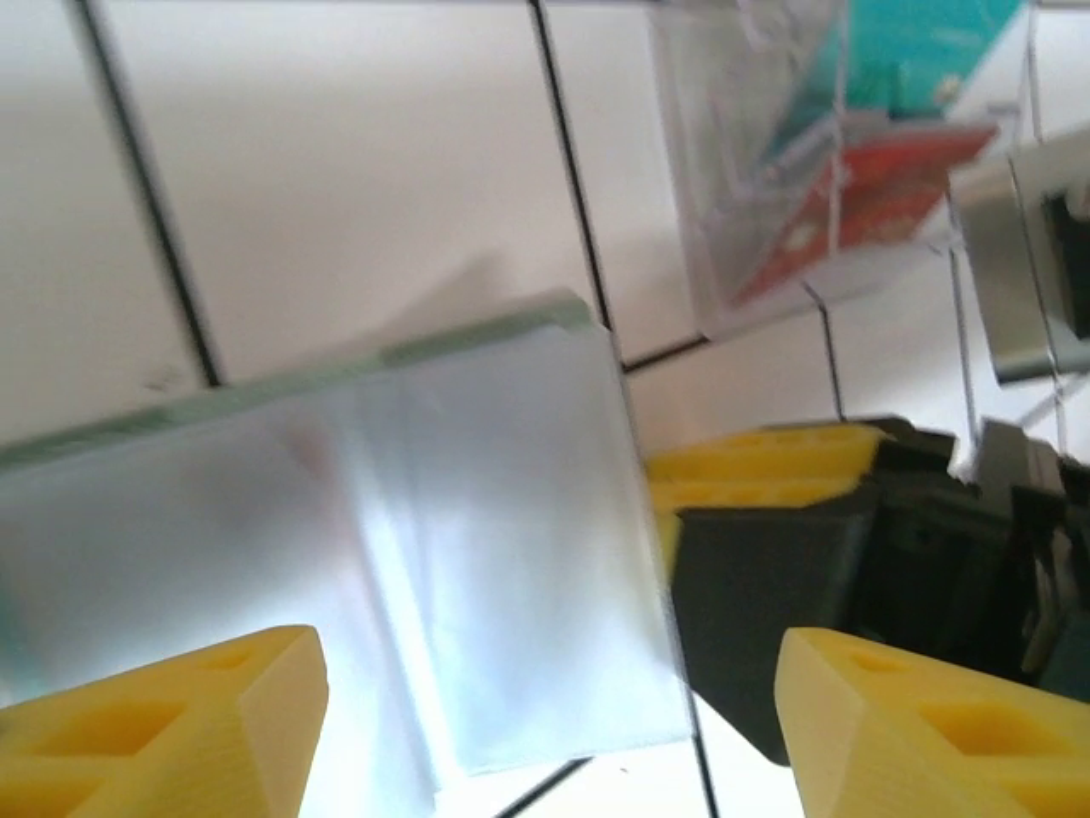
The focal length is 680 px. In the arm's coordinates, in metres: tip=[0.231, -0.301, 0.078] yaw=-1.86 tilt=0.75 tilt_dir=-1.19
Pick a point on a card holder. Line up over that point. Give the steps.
Card holder: pixel (460, 546)
Spot straight below the gripper: (374, 564)
Error right in the image ≈ 0.019 m
Error up in the image ≈ 0.003 m
Image right, in the arm's axes = (cos(yaw), sin(yaw)) = (cos(-1.86), sin(-1.86)) = (-0.285, -0.958)
Image up, in the arm's axes = (-sin(yaw), cos(yaw)) = (0.958, -0.285)
Move = error right * image right + error up * image up = 0.019 * (-0.285, -0.958) + 0.003 * (0.958, -0.285) = (-0.003, -0.019) m
Target = tip + move = (0.231, -0.301) + (-0.003, -0.019) = (0.228, -0.320) m
Distance to move = sqrt((-0.003)^2 + (-0.019)^2) = 0.019 m
Lined up to begin with (within 0.02 m)? 0.019 < 0.02, so yes
